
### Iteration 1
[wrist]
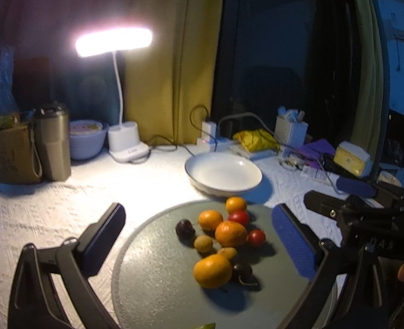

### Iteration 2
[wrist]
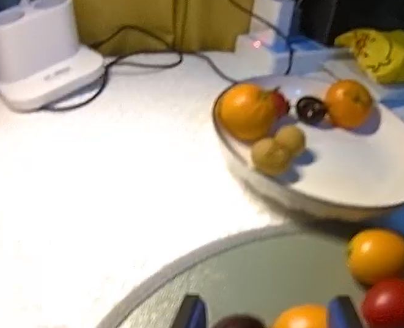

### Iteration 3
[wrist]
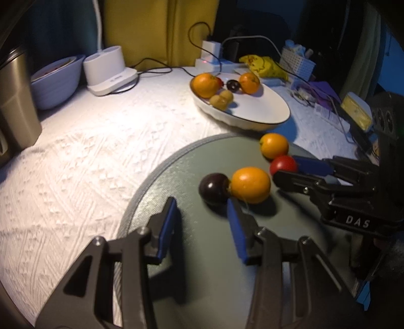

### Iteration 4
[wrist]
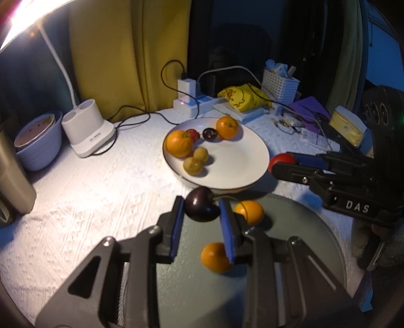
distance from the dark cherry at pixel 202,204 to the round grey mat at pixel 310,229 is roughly 7.4 inches
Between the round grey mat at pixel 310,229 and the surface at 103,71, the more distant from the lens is the surface at 103,71.
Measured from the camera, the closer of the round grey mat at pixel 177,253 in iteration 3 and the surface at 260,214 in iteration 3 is the round grey mat at pixel 177,253 in iteration 3.
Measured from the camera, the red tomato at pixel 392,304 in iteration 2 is 6.2 inches away.
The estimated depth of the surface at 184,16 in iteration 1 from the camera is 14.1 inches.
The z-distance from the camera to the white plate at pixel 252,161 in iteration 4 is 10.2 inches.
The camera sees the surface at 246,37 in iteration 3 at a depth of 11.2 inches.
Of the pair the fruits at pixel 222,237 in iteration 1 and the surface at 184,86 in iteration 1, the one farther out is the surface at 184,86 in iteration 1.
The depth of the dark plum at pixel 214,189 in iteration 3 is 4.8 inches.
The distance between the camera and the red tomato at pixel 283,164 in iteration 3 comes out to 5.8 inches.
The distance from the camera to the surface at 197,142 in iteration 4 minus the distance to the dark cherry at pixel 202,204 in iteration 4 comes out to 7.0 inches.
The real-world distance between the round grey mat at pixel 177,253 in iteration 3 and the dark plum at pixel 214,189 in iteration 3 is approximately 2.4 inches.
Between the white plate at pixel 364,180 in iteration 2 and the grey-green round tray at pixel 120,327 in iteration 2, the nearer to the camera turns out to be the grey-green round tray.
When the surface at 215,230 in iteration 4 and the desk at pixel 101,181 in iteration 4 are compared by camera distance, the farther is the desk at pixel 101,181 in iteration 4.
